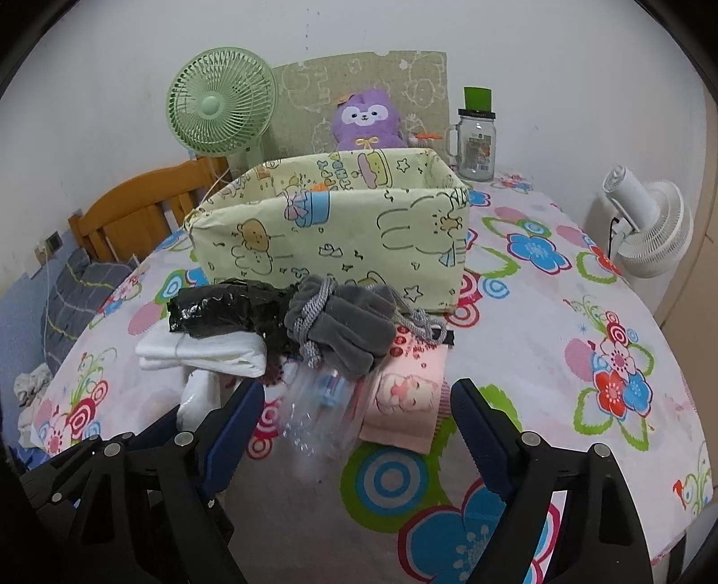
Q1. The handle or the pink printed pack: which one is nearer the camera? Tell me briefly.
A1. The pink printed pack is the nearer one.

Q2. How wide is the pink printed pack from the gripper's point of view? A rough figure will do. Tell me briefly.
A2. Close to 0.04 metres.

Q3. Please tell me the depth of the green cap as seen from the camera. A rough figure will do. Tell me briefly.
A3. About 0.35 metres from the camera.

